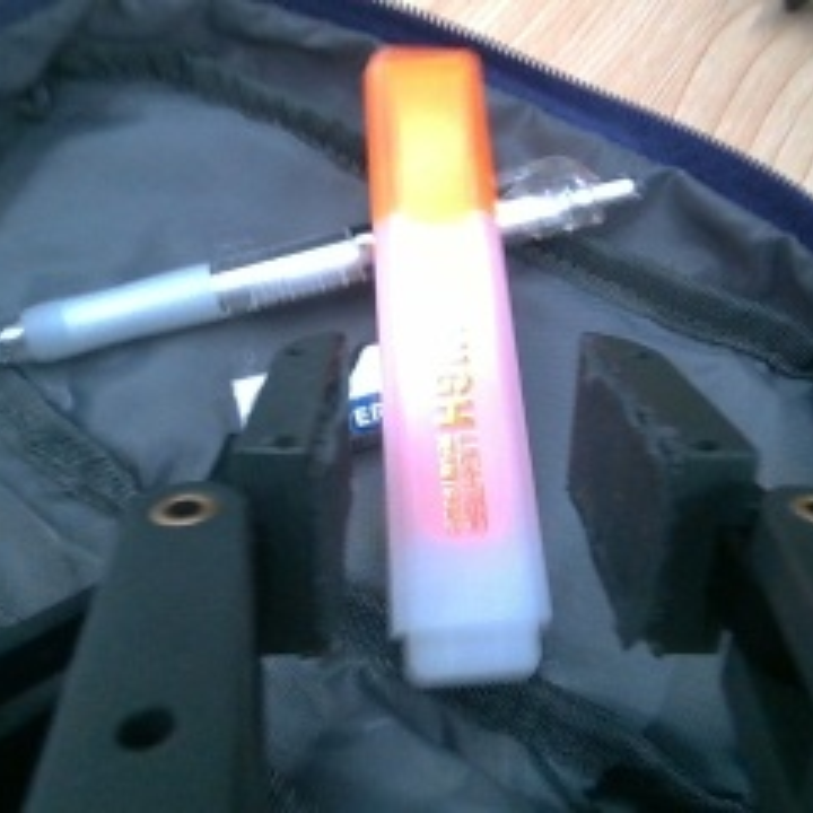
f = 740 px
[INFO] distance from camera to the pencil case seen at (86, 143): 16.8 centimeters
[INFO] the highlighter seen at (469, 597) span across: 2.0 centimeters
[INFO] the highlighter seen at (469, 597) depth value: 10.0 centimeters
